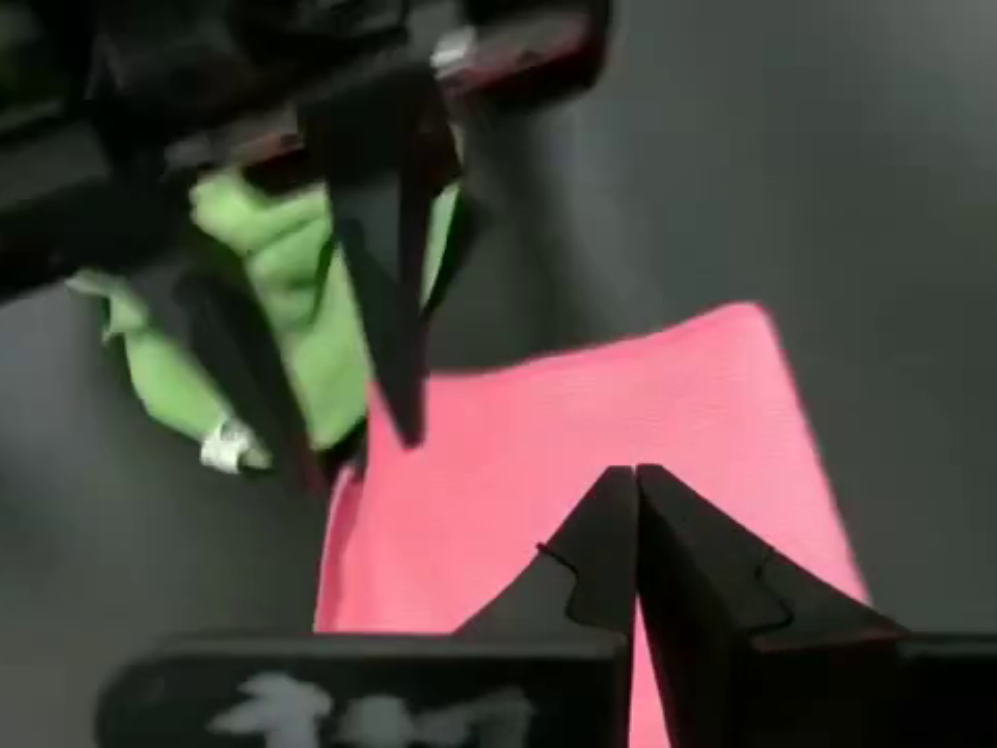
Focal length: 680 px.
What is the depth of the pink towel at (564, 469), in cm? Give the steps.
Real size: about 16.3 cm
Edges: (336, 489), (812, 449)
Size in the image = sqrt((812 - 336)^2 + (489 - 449)^2) = 478 px
Distance = focal length * real size / size in the image = 680 * 16.3 / 478 = 23.2 cm
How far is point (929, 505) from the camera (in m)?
0.187
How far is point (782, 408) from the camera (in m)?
0.217
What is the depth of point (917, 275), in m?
0.236
